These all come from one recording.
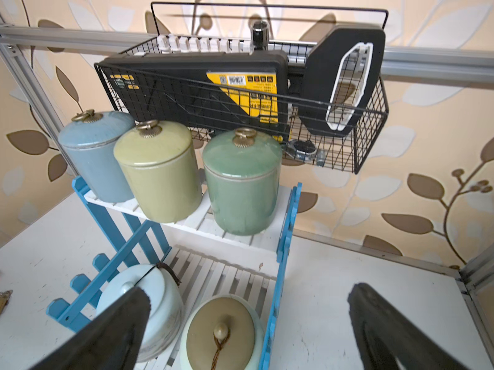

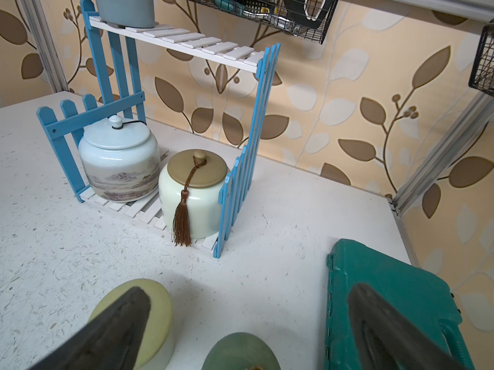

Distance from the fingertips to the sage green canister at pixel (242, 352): 6.1 inches.
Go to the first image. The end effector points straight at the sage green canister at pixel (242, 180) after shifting 0.1 inches to the left and 0.2 inches up.
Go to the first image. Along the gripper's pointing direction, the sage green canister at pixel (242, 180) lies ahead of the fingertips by 4.1 inches.
